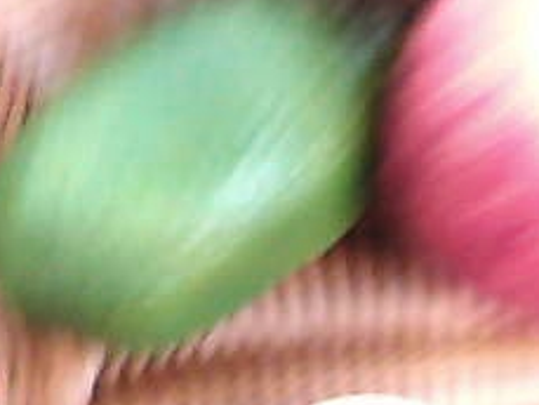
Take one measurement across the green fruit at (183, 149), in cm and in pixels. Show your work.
Actual size ≈ 5.1 cm
Edge pixels: (115, 48), (272, 283)
Size in pixels = sqrt((272 - 115)^2 + (283 - 48)^2) = 283 px
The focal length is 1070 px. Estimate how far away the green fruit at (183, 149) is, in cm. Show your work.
Distance from the camera = focal length * actual size / size in pixels = 1070 * 5.1 / 283 = 19.3 cm
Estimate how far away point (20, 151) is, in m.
0.19
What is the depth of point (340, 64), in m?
0.20
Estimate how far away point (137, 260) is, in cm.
18.8
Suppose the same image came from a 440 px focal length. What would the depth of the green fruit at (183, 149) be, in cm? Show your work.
Distance from the camera = focal length * actual size / size in pixels = 440 * 5.1 / 283 = 7.9 cm
